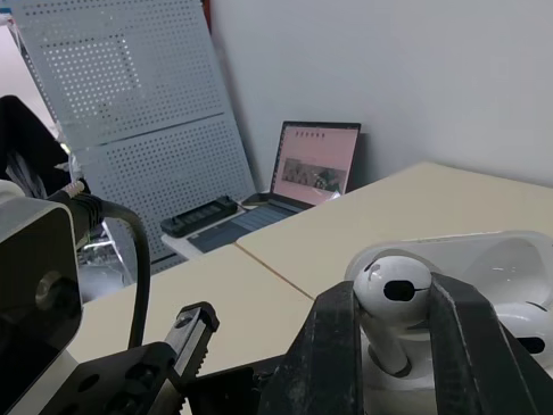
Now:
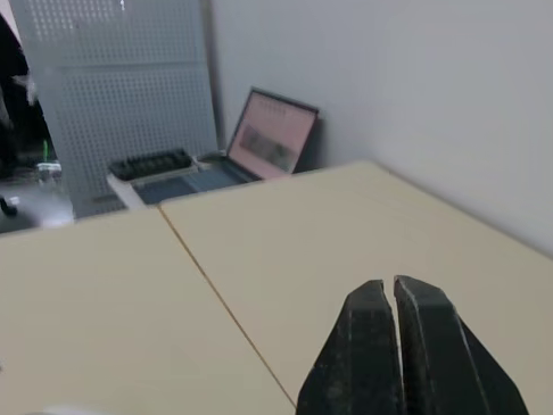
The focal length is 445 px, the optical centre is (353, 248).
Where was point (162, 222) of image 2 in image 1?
[241, 255]
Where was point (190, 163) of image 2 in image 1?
[236, 208]
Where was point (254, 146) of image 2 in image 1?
[297, 176]
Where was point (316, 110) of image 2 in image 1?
[358, 126]
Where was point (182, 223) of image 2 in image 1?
[263, 255]
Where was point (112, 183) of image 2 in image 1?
[167, 241]
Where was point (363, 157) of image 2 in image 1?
[415, 160]
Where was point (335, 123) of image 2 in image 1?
[379, 134]
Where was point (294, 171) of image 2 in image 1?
[346, 190]
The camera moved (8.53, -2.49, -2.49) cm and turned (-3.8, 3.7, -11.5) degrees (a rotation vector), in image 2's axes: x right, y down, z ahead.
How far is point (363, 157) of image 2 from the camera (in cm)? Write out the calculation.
Same point in image 1: (415, 160)
Lens distortion: small
Corrected for the turn = (415, 160) rotated by (3.8, -3.7, 11.5) degrees = (406, 141)
Shift in x = 406 - 363 = 43 px
Pixels from centre = 406 - 353 = 53 px
Depth = (focal length * move right - pixels from centre * move ahead) / shift = (445 * 8.53 - 53 * (-2.49)) / 43 = (3795.85 - (-131.97)) / 43 = 3927.82 / 43 = 91.3 cm
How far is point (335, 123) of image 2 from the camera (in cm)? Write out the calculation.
Same point in image 1: (379, 134)
Lens distortion: small
Corrected for the turn = (379, 134) rotated by (3.8, -3.7, 11.5) degrees = (376, 107)
Shift in x = 376 - 335 = 41 px
Pixels from centre = 376 - 353 = 23 px
Depth = (focal length * move right - pixels from centre * move ahead) / shift = (445 * 8.53 - 23 * (-2.49)) / 41 = (3795.85 - (-57.27)) / 41 = 3853.12 / 41 = 94.0 cm
